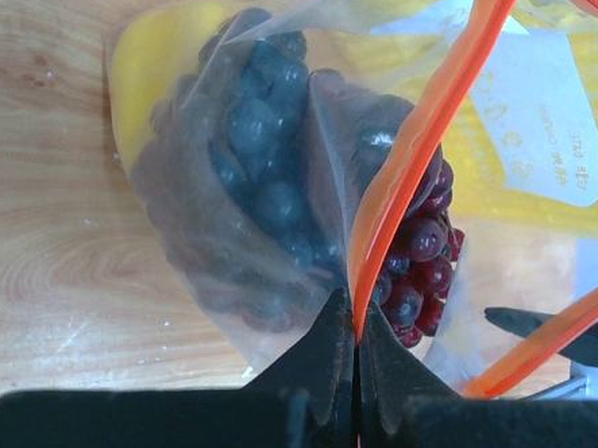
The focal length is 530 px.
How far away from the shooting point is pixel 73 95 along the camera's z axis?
290 millimetres

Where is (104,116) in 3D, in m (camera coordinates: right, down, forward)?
(-0.104, -0.058, 0.299)

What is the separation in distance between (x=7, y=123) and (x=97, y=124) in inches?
1.66

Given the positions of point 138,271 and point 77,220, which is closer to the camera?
point 77,220

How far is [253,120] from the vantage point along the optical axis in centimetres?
17.3

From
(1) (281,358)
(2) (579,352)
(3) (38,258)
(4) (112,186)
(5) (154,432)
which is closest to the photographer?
(5) (154,432)

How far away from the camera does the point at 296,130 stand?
174mm

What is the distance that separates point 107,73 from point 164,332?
0.15 meters

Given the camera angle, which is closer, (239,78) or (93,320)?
(239,78)

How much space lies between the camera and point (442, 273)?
0.19m

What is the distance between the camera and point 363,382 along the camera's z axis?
86 millimetres

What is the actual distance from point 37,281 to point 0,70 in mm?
104

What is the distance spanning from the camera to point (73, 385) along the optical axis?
0.963 ft

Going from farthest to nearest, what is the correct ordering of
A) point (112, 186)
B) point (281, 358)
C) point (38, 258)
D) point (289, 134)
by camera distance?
point (112, 186), point (38, 258), point (289, 134), point (281, 358)

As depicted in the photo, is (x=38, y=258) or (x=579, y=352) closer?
(x=579, y=352)

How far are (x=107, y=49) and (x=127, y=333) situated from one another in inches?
6.21

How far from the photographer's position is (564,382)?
70.8 centimetres

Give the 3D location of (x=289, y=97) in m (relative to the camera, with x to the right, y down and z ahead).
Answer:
(-0.003, -0.041, 0.175)

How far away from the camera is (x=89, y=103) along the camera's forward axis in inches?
11.62

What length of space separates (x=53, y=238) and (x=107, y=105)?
0.08 meters

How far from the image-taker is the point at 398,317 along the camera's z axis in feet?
0.59

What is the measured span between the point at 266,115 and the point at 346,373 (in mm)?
105

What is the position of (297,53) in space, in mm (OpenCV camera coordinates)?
(0, -56, 178)
